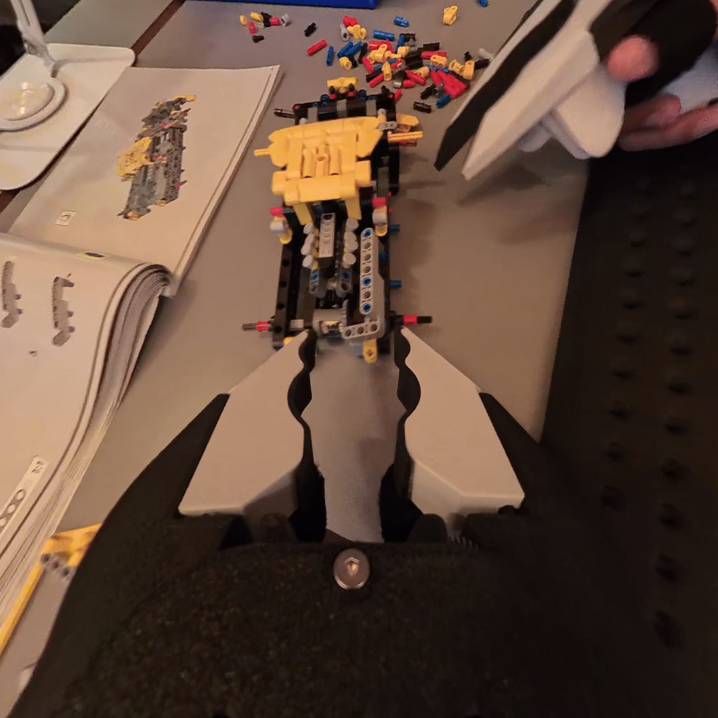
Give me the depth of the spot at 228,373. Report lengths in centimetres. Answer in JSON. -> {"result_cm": 20.7}
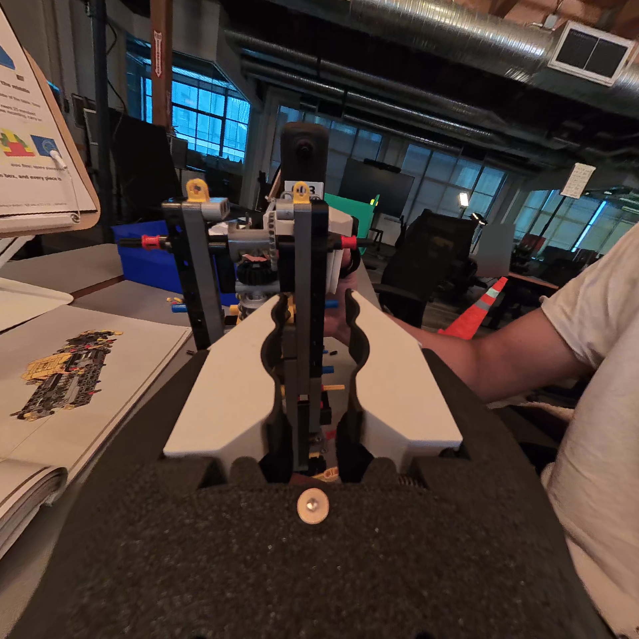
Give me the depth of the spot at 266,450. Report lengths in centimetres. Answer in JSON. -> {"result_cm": 7.2}
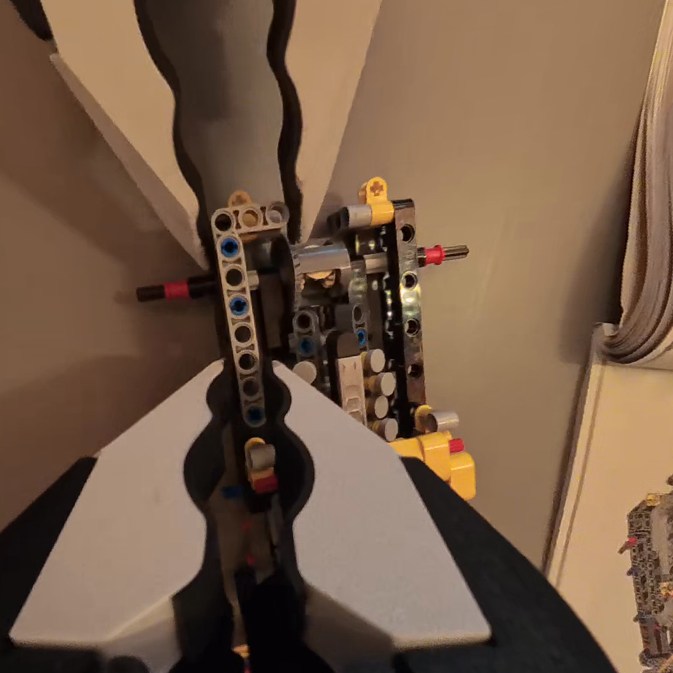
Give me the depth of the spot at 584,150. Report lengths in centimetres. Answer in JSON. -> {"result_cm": 23.5}
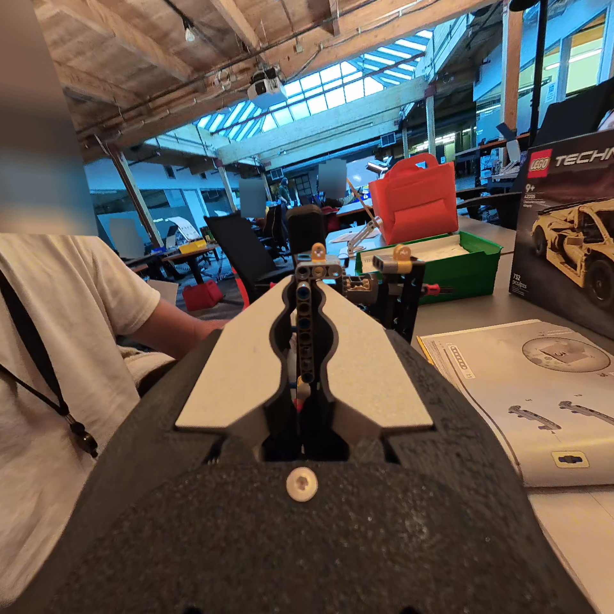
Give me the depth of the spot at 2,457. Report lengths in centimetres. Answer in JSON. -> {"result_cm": 27.9}
